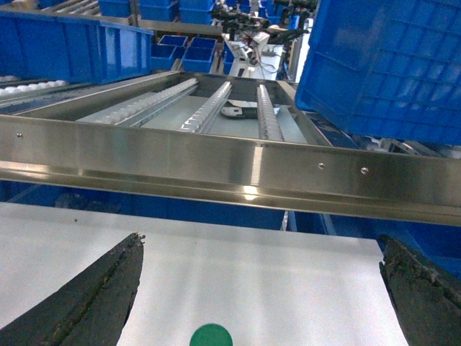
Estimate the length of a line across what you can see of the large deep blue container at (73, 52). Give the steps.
Actual size ≈ 17.6 cm
Endpoints: (71, 81), (77, 18)
Size in the image = √((77 - 71)² + (81 - 18)²) = 63 px
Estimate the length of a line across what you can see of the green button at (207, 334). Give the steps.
Actual size ≈ 3.3 cm
Endpoints: (193, 334), (230, 334)
Size in the image = 230 - 193 = 37 px
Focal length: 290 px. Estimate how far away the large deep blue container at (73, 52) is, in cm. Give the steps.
Depth = focal length · actual size / size in the image = 290 · 17.6 / 63 = 81.0 cm
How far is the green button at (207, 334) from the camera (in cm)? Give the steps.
Depth = focal length · actual size / size in the image = 290 · 3.3 / 37 = 25.9 cm
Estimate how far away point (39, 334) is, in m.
0.058
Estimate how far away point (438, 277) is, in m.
0.075
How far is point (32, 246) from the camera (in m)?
0.417
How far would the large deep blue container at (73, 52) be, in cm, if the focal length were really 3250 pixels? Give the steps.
Depth = focal length · actual size / size in the image = 3250 · 17.6 / 63 = 907.9 cm
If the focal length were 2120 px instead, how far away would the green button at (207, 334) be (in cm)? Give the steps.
Depth = focal length · actual size / size in the image = 2120 · 3.3 / 37 = 189.1 cm
